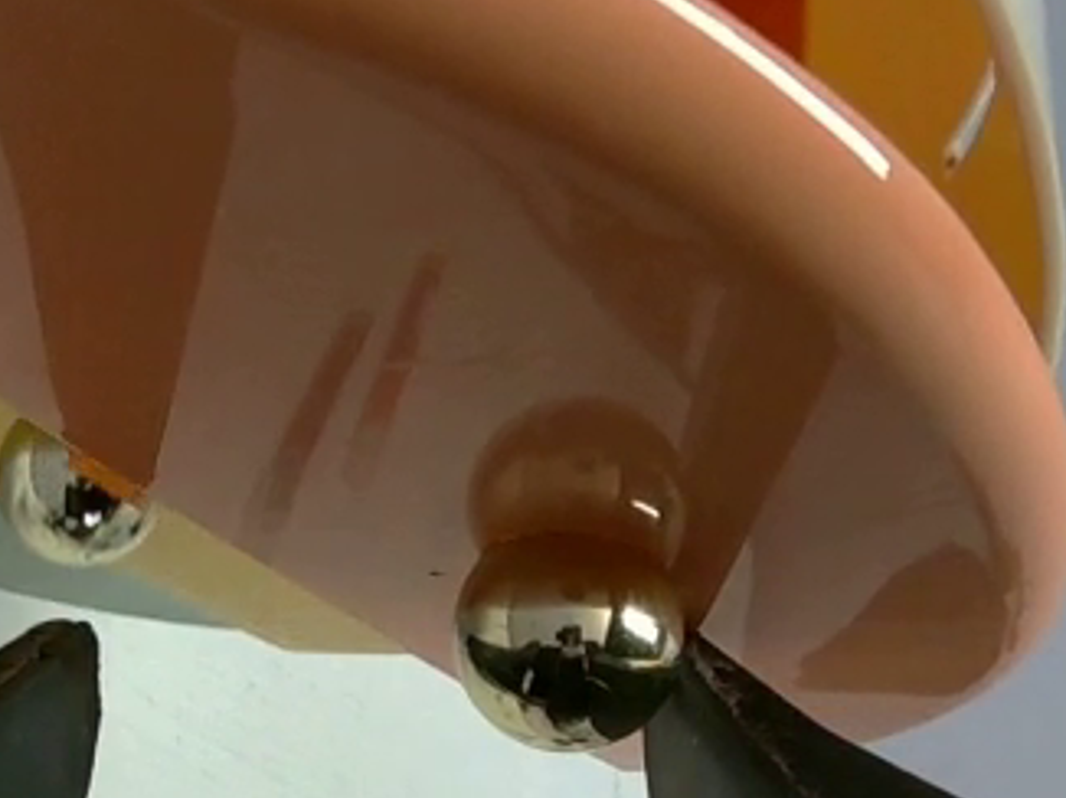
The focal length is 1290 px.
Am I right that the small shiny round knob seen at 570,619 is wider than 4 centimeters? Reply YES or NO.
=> NO
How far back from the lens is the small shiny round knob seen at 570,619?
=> approximately 123 millimeters
